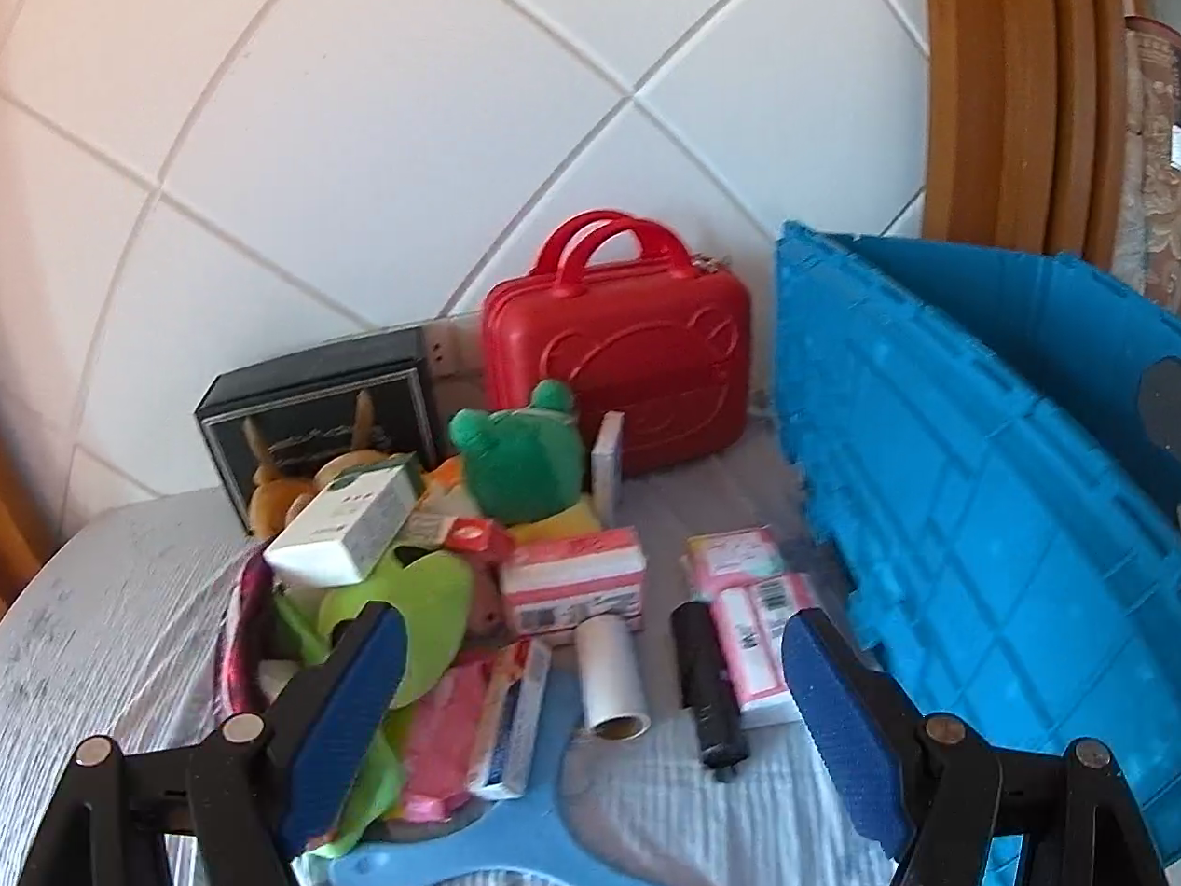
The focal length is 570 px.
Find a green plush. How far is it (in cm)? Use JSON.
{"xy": [521, 456], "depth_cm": 48.0}
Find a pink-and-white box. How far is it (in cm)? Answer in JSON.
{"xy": [556, 583], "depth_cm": 42.7}
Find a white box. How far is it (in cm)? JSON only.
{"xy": [350, 524], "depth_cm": 35.0}
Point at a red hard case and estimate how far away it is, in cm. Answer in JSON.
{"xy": [650, 339], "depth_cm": 56.0}
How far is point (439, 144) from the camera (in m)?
0.557
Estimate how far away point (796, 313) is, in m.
0.466
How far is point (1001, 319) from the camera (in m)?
0.521
